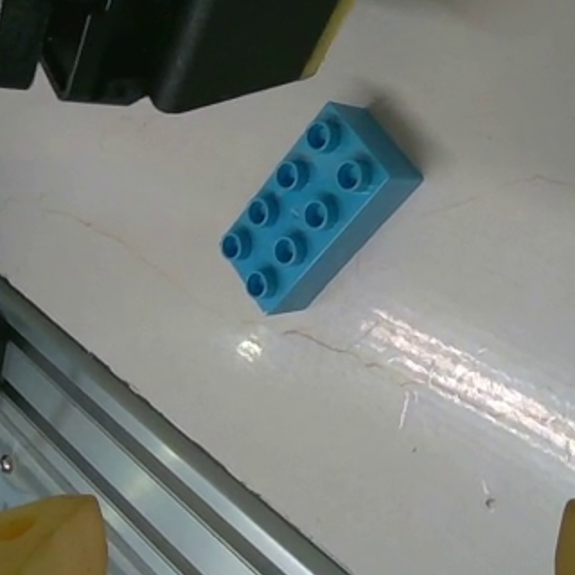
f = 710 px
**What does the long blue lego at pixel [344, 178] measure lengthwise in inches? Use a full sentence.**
The actual length of the long blue lego at pixel [344, 178] is close to 2.5 inches.

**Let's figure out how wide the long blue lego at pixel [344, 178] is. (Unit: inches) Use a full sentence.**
The estimated width of the long blue lego at pixel [344, 178] is 1.4 inches.

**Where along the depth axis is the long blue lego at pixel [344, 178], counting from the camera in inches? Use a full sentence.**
The range from the camera to the long blue lego at pixel [344, 178] is 7.9 inches.

